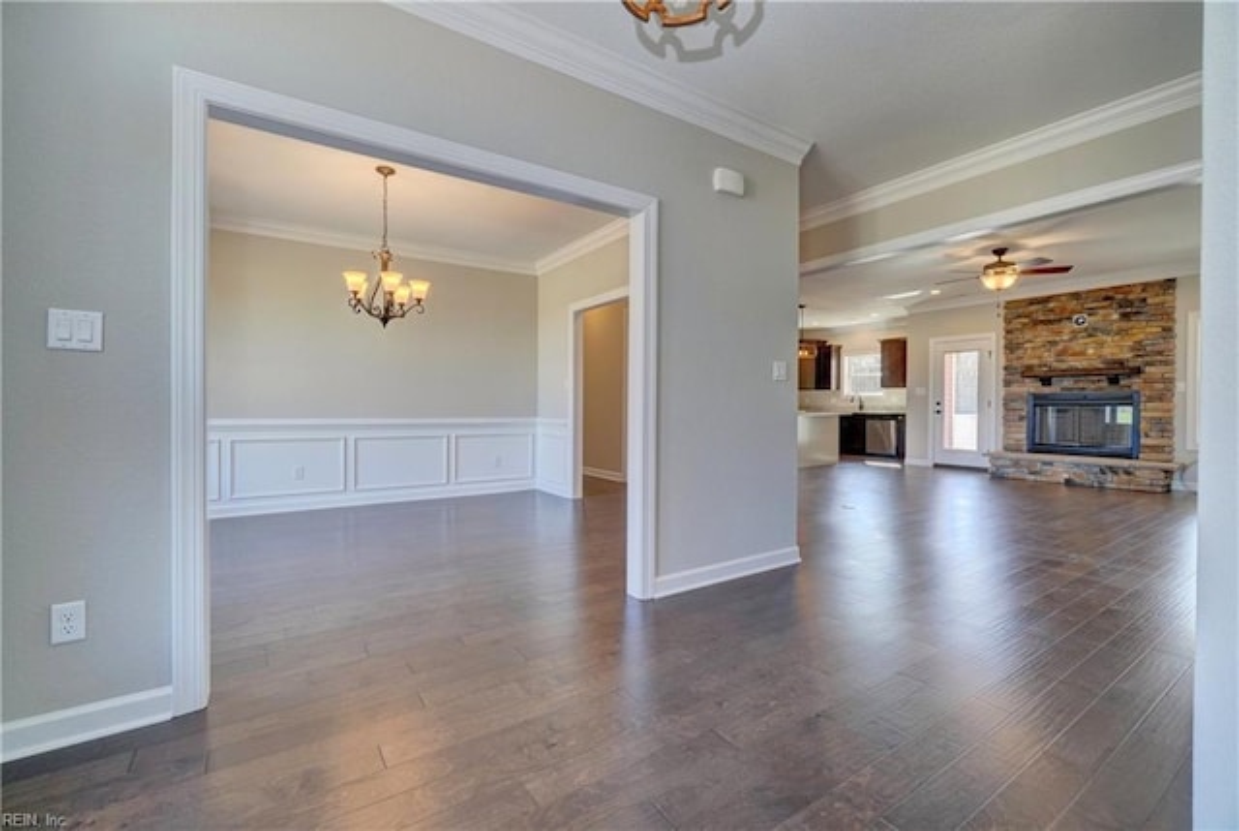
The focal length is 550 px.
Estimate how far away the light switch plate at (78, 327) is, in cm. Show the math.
Edges: (46, 330), (103, 330)
True size ~ 18.0 cm
Size in pixels = 103 - 46 = 57 px
Depth = focal length * true size / size in pixels = 550 * 18.0 / 57 = 173.7 cm
